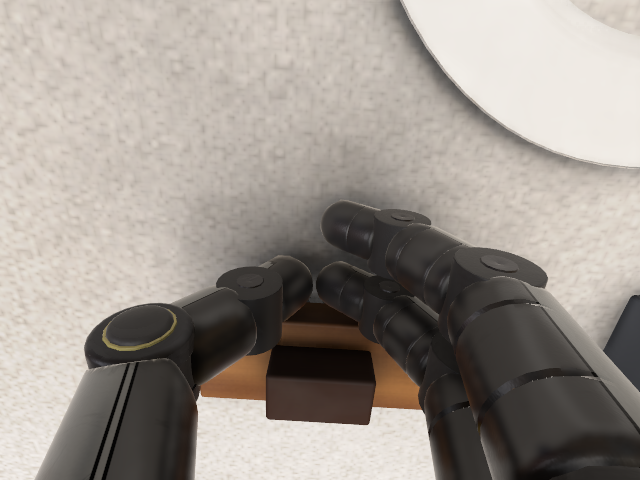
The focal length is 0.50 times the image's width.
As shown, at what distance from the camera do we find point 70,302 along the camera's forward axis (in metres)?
0.181

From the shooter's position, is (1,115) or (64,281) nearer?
(1,115)

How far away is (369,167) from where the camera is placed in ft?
0.490

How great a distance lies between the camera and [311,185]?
15.3 cm

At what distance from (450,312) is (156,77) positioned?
14.2 centimetres

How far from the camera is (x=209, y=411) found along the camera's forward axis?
0.212 meters

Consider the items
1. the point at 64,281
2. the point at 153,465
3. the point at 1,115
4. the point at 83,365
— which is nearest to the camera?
the point at 153,465

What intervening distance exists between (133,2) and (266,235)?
0.106 metres

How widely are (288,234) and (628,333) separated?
18.4 cm

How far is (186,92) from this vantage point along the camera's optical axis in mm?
139

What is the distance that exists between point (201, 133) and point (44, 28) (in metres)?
0.069

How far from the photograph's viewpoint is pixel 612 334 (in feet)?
0.597

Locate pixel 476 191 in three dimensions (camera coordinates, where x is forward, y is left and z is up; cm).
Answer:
(15.3, -7.2, 2.2)

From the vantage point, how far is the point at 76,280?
17.6cm

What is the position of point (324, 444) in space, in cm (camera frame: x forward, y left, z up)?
(22.3, -0.3, -13.7)

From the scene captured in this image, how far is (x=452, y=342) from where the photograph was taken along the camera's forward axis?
0.266 ft

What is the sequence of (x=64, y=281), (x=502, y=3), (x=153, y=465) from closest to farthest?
(x=153, y=465) < (x=502, y=3) < (x=64, y=281)

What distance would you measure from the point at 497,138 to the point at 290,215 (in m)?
0.098

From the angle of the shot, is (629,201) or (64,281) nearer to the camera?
(629,201)

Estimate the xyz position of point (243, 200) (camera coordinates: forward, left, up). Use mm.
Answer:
(157, 36, 19)

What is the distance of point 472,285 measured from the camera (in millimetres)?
83

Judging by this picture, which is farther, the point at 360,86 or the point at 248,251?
the point at 248,251

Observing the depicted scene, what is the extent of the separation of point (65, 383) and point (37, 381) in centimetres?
1.7
